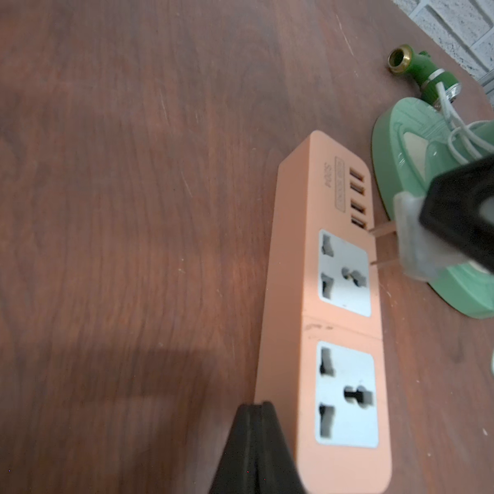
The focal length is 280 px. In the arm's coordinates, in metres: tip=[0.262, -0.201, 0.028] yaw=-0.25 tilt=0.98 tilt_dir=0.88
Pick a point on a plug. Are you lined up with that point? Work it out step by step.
Plug: at (416, 243)
Spot straight below the gripper: (232, 403)
Offset right in the picture: about 0.034 m
Offset up in the picture: about 0.049 m
Picture right, in the arm's axes = (cos(yaw), sin(yaw)) = (cos(-0.25), sin(-0.25)) = (0.969, -0.247)
Picture up, in the arm's axes = (-sin(yaw), cos(yaw)) = (0.247, 0.969)
Move = offset right * picture right + offset up * picture up = 0.034 * (0.969, -0.247) + 0.049 * (0.247, 0.969) = (0.045, 0.039) m
New position = tip + move = (0.262, -0.201) + (0.045, 0.039) = (0.307, -0.162) m
Distance to move = sqrt(0.045^2 + 0.039^2) = 0.060 m
Lined up (within 0.02 m)? 0.060 >= 0.02, so no
